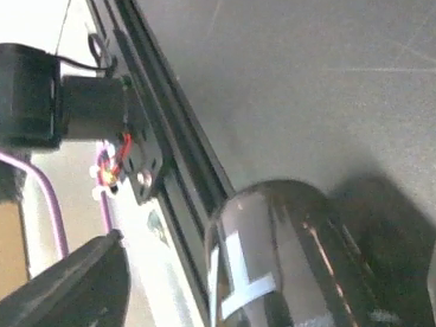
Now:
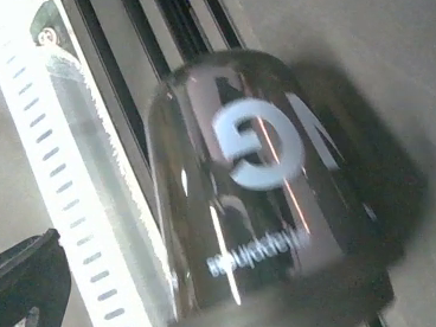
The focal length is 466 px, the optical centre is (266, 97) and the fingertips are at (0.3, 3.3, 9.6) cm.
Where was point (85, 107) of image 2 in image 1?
[178, 281]
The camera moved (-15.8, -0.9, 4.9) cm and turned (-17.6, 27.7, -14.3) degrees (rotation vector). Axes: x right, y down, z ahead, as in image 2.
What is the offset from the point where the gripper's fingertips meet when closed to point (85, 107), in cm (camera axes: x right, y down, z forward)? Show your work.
Same point in image 1: (178, 281)
Lens distortion: small
Corrected for the turn = (178, 281) rotated by (17.6, -27.7, 14.3) degrees = (-122, 91)
Parallax in x = -122 - 85 = -207 px
Pixels from centre = -122 - 266 = -388 px
Depth = (focal length * move right - pixels from centre * move ahead) / parallax = (466 * (-15.8) - (-388) * 4.9) / (-207) = (-7362.8 - (-1901.2)) / (-207) = -5461.6 / (-207) = 26.4 cm
Right of the camera = (x - centre x) * depth / focal length = (85 - 266) * 26.4 / 466 = -10.3 cm
Down from the camera = (y - centre y) * depth / focal length = (107 - 97) * 26.4 / 466 = 0.6 cm
Offset = (right, down, depth) - fingertips = (-10.3, 0.6, 26.4) - (0.3, 3.3, 9.6) = (-10.6, -2.7, 16.8) cm
Would the fingertips close on that exact spot? no
